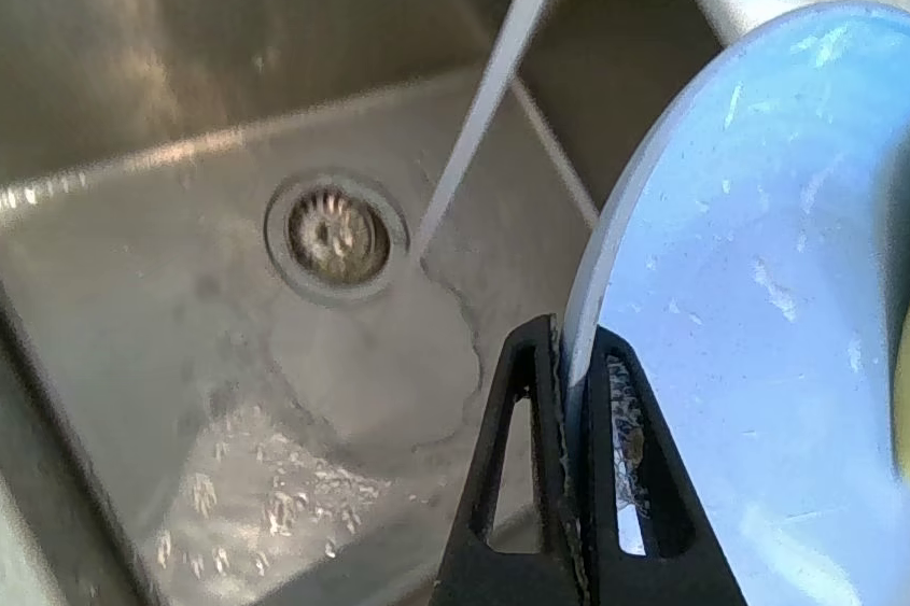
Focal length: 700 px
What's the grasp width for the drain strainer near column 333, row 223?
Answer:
about 109mm
